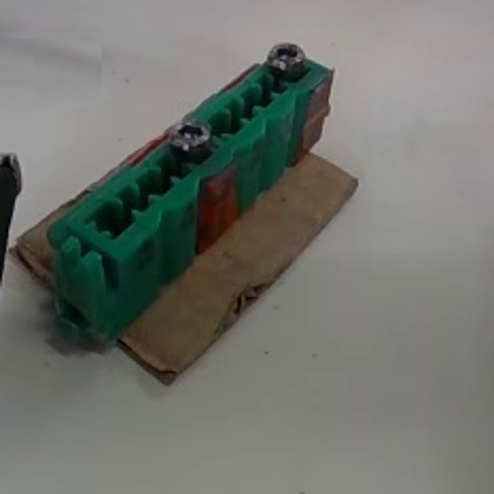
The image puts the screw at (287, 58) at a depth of 11.9 cm.
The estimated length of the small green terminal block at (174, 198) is 4.9 cm.
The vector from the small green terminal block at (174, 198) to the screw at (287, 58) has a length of 3.0 cm.
